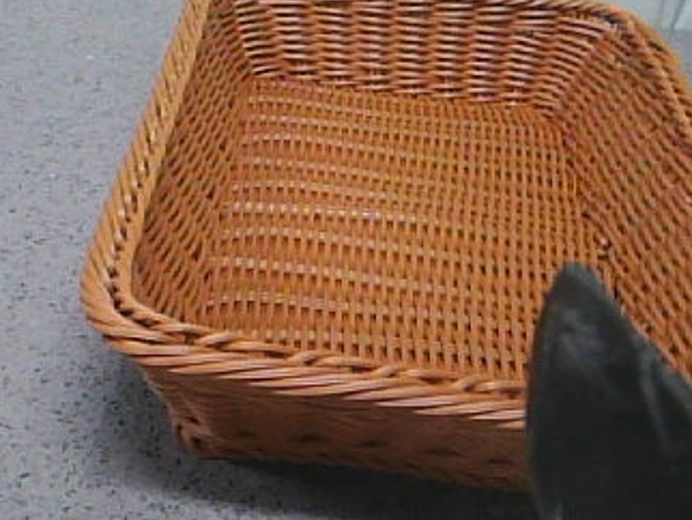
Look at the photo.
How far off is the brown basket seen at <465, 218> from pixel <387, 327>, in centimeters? Looks like 9.7 cm.
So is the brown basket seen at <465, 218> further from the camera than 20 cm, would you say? yes
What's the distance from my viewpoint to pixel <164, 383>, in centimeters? 32.0 cm, roughly.
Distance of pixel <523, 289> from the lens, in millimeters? Roughly 452 mm.
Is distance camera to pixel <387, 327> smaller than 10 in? no
